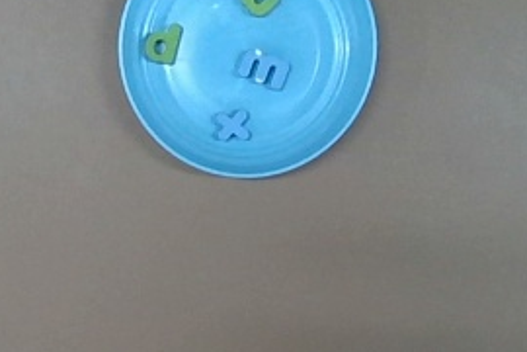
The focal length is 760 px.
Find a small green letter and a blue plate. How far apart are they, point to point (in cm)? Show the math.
Small green letter: pixel (161, 44), depth: about 60.0 cm
Blue plate: pixel (248, 24), depth: about 60.2 cm
Difference in the image plane: about 7.2 cm
Depth difference = 60.2 - 60.0 = 0.2 cm
Distance = sqrt(difference in the image plane^2 + depth difference^2) = sqrt(7.2^2 + 0.2^2) = 7.2 cm
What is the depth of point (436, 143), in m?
0.616
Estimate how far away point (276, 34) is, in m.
0.602
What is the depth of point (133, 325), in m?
0.642
